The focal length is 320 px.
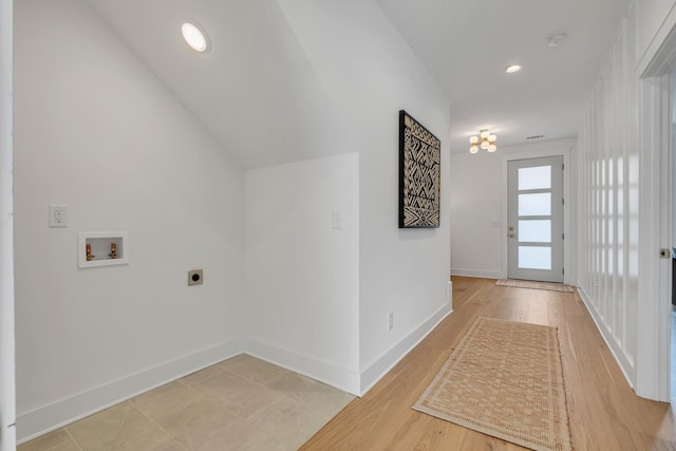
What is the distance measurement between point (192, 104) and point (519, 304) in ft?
13.8

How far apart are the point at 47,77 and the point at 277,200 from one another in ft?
4.63

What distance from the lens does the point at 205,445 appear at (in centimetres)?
151

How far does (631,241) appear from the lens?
6.68 feet

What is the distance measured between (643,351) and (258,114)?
2.74 metres

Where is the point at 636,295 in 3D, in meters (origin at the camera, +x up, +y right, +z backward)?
(-0.43, 1.84, -1.95)

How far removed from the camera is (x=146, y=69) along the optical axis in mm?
2002

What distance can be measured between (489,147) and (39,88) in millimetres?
4716

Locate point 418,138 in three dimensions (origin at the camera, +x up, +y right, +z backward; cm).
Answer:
(74, 69, -269)

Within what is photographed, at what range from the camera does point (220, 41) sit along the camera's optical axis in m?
1.65

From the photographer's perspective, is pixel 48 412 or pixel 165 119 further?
pixel 165 119

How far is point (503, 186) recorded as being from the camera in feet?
19.2

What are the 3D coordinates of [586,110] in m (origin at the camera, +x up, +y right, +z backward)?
(1.40, 3.03, -3.85)

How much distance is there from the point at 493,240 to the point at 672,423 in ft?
15.0

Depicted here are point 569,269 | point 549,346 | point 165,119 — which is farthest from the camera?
point 569,269

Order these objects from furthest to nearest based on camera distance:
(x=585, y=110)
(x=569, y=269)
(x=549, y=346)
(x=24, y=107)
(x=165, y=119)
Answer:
(x=569, y=269) → (x=585, y=110) → (x=549, y=346) → (x=165, y=119) → (x=24, y=107)

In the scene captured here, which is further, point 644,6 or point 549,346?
point 549,346

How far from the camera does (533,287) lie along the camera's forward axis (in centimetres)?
505

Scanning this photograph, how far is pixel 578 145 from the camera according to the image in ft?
15.7

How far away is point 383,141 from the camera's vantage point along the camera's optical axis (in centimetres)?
223

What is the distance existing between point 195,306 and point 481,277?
5357 millimetres

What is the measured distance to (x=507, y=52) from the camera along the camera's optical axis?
2.71 m

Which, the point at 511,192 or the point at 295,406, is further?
the point at 511,192
